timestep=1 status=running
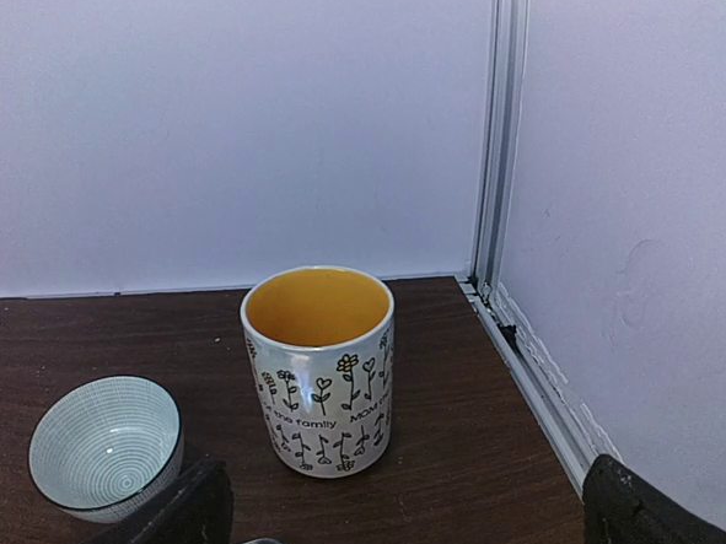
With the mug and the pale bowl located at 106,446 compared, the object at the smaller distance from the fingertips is the mug.
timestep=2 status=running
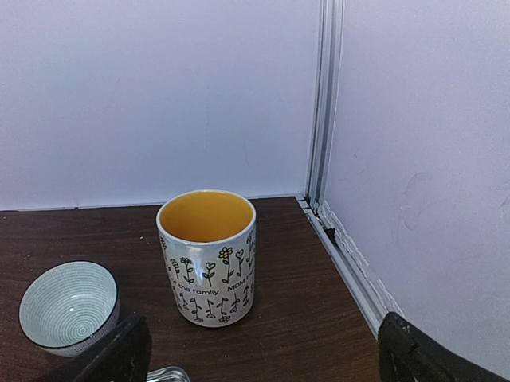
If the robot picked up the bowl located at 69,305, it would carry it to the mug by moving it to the right in the frame.
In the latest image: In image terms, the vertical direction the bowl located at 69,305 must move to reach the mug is up.
